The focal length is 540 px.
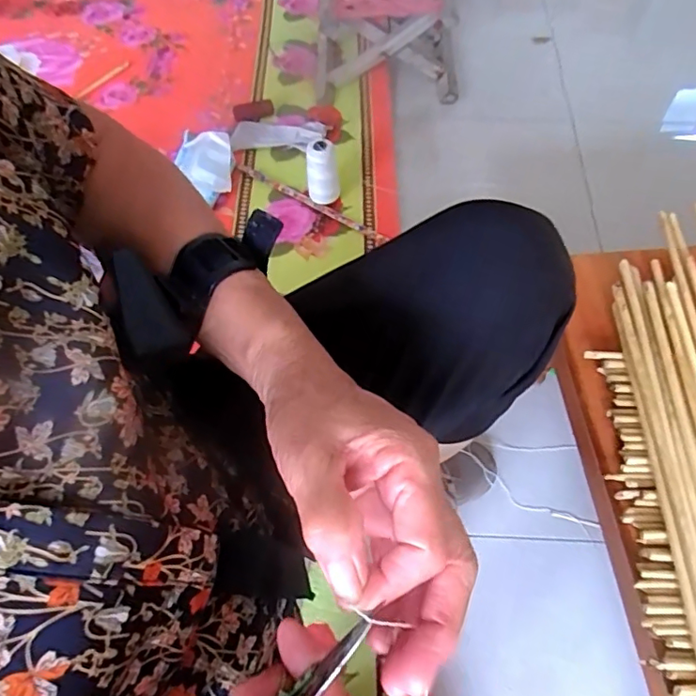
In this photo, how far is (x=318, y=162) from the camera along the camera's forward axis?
85.2cm

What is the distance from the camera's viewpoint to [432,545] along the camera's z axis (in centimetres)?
22.4

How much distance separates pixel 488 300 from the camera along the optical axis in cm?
33.3

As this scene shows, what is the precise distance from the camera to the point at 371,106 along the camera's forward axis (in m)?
1.020

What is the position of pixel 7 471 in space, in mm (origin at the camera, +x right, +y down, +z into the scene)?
(-130, 47, 215)

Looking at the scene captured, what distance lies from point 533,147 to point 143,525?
3.376 feet

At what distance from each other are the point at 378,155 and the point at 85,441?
2.826 feet

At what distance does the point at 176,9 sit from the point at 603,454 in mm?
1261

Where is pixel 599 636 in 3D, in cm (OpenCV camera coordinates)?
(28.3, 32.4, 60.8)

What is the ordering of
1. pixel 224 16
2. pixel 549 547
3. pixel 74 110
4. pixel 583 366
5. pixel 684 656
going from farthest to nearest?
1. pixel 224 16
2. pixel 549 547
3. pixel 583 366
4. pixel 684 656
5. pixel 74 110

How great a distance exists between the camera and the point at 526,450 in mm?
726

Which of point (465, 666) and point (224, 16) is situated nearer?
point (465, 666)

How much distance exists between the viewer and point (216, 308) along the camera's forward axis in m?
0.306

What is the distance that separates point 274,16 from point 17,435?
48.81 inches

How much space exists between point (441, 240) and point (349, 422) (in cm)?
15.6

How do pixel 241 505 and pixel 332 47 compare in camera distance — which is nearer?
pixel 241 505

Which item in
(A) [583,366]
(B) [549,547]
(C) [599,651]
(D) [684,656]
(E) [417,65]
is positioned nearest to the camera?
(D) [684,656]

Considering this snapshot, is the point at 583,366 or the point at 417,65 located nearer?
the point at 583,366

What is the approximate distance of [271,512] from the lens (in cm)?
38.0

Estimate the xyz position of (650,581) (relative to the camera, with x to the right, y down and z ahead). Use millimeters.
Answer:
(240, 185, 426)

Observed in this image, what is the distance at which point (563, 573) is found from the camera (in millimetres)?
651

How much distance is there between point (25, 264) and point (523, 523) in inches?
24.97

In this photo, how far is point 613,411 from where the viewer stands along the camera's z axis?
0.502 meters
